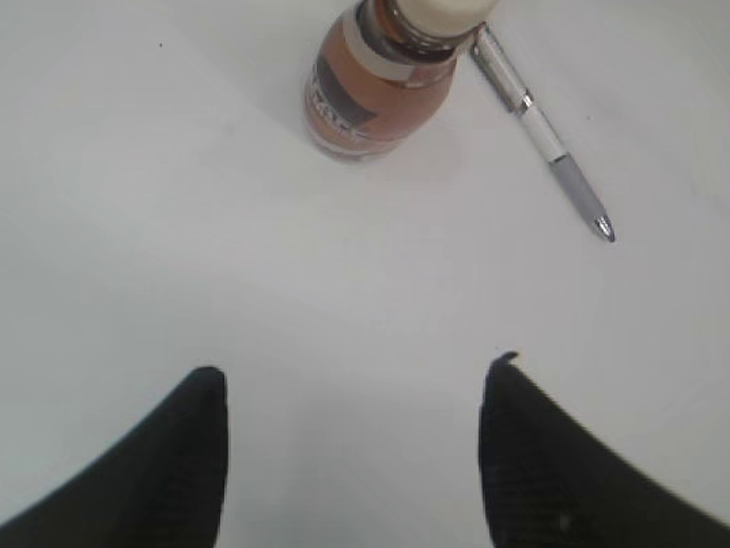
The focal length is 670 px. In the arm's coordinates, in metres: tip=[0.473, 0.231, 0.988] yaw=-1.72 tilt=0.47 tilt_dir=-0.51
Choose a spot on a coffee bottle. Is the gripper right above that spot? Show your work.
Coffee bottle: at (390, 63)
Where the gripper would land: (272, 328)
Offset right in the picture ≈ 0.032 m
Offset up in the picture ≈ 0.102 m
Picture right, in the arm's axes = (cos(yaw), sin(yaw)) = (cos(-1.72), sin(-1.72)) = (-0.149, -0.989)
Picture up, in the arm's axes = (-sin(yaw), cos(yaw)) = (0.989, -0.149)
Move = offset right × picture right + offset up × picture up = 0.032 × (-0.149, -0.989) + 0.102 × (0.989, -0.149) = (0.096, -0.047) m
Goal = tip + move = (0.473, 0.231) + (0.096, -0.047) = (0.569, 0.184) m
Length of the move = √(0.096² + (-0.047)²) = 0.107 m
Lined up (within 0.02 m)? 0.107 ≥ 0.02, so no
